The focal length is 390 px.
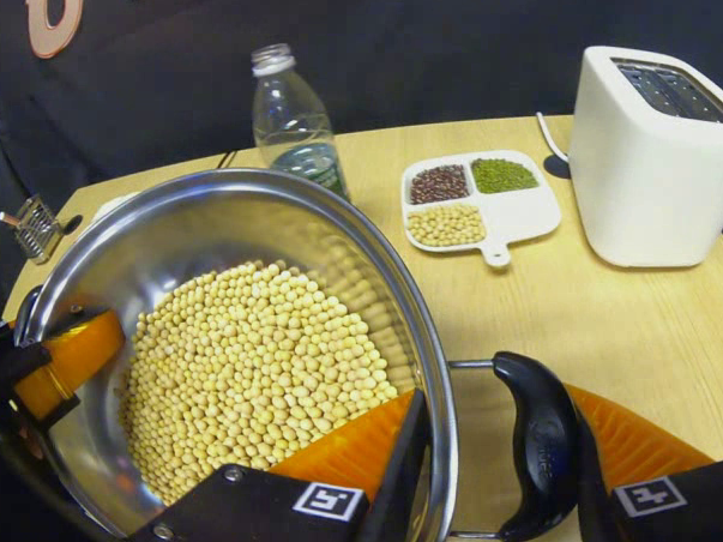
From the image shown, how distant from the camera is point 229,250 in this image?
0.776 ft

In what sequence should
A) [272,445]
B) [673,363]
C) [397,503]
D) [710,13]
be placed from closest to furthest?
[397,503]
[272,445]
[673,363]
[710,13]

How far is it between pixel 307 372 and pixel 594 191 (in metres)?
0.26

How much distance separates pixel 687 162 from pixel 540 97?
40.6cm

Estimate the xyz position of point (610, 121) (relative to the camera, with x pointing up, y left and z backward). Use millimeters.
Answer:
(121, -172, -210)

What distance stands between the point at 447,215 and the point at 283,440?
256mm

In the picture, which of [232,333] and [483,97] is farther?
[483,97]

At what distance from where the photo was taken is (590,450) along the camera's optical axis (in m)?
0.08

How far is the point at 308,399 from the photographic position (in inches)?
7.06

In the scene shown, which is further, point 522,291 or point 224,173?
point 522,291

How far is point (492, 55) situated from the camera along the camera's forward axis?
452 millimetres

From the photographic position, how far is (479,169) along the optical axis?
0.38 meters

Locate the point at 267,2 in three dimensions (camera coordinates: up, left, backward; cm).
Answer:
(41.8, 17.8, -42.2)

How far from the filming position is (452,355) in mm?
259

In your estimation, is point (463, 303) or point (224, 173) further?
point (463, 303)

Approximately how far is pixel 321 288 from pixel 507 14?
0.49m

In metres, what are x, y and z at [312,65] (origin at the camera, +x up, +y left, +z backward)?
(0.343, 0.098, -0.508)

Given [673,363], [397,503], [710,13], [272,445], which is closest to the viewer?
[397,503]

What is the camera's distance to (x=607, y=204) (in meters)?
0.23

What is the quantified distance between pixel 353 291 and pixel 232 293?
8.4 cm

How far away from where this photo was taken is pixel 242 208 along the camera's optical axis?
8.34 inches

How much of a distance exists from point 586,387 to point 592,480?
6.69 inches

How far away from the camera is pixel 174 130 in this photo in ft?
1.99
